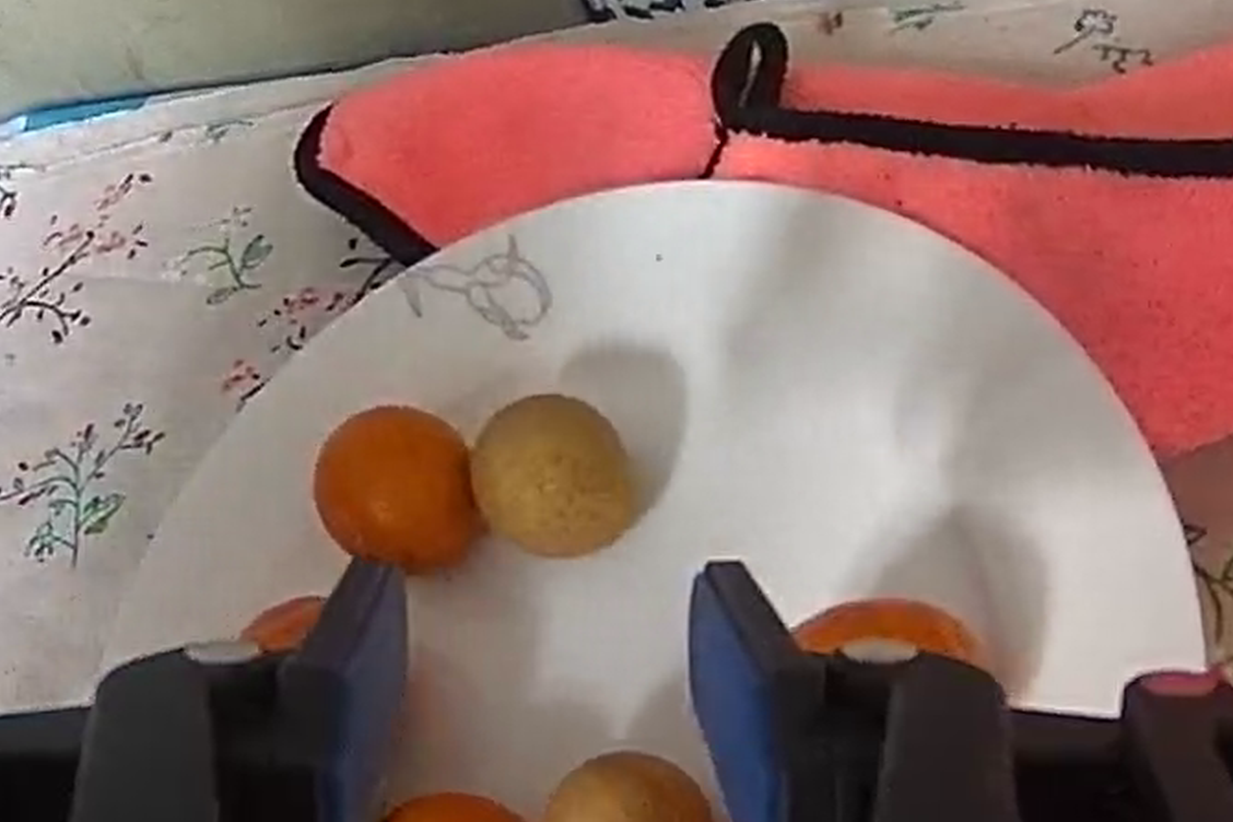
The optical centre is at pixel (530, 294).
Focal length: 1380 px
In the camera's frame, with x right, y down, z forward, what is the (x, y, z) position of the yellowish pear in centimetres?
[0.3, 3.4, 22.5]

